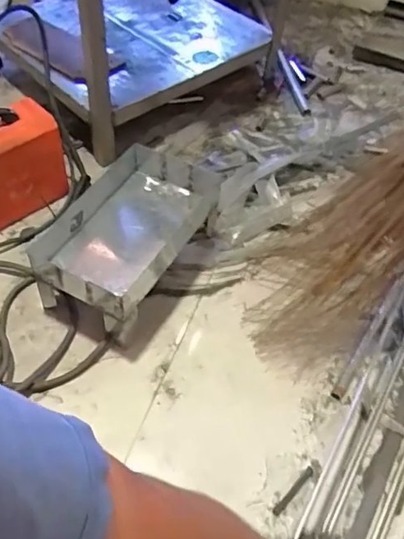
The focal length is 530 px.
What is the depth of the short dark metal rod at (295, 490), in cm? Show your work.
Edges: (314, 466), (273, 514)
Physical size ≈ 10.3 cm
Apparent size = √((314 − 273)² + (514 − 466)²) = 63 px
Depth = focal length × physical size / apparent size = 530 × 10.3 / 63 = 86.7 cm
